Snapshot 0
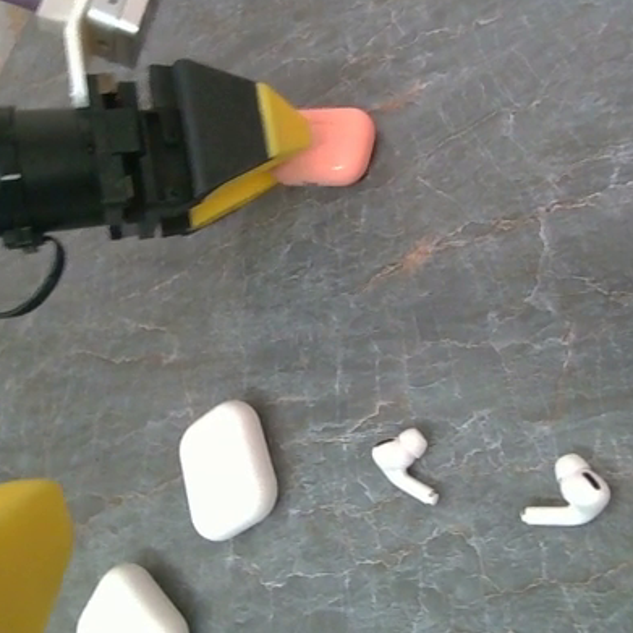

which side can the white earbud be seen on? right
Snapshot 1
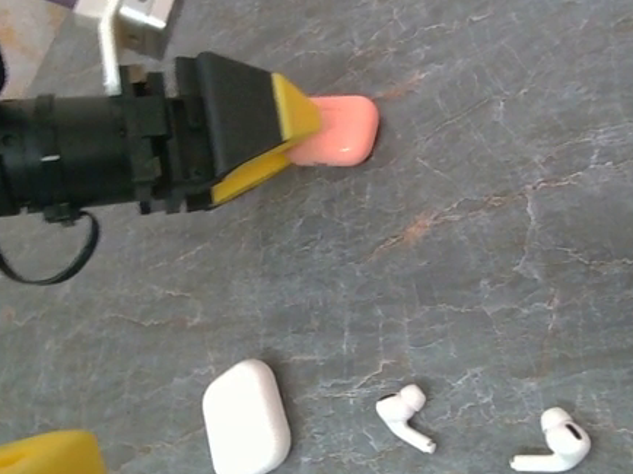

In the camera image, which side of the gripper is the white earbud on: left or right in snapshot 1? right
